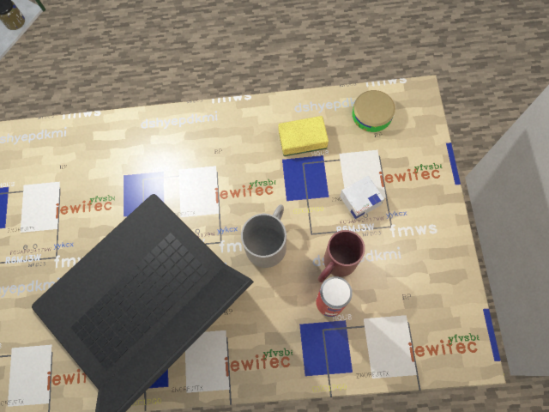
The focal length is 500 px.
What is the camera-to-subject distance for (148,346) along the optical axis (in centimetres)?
90.2

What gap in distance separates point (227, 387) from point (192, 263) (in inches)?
9.46

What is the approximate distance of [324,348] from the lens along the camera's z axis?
939 millimetres

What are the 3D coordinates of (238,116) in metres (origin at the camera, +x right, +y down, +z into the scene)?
(-0.080, -0.196, 1.098)

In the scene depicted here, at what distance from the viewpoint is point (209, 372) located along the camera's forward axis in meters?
0.930

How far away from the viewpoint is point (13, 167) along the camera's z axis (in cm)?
107.3

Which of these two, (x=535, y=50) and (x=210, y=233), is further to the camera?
(x=535, y=50)

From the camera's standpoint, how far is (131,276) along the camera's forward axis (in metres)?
0.977

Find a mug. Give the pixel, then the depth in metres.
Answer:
[344, 253], 0.991 metres

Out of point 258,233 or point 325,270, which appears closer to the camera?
point 325,270

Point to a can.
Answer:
[334,296]

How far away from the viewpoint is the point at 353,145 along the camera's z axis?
106.8cm

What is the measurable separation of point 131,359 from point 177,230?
10.22 inches

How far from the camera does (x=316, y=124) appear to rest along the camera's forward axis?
41.13 inches

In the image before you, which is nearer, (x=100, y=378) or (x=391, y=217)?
(x=100, y=378)

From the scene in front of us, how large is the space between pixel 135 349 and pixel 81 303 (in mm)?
144

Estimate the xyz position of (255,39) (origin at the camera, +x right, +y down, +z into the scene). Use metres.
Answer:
(-0.077, -0.666, 2.004)

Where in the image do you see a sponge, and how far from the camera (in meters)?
(303, 136), 1.037 meters

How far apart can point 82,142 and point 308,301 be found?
23.55 inches

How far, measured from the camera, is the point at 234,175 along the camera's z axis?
1.054 meters
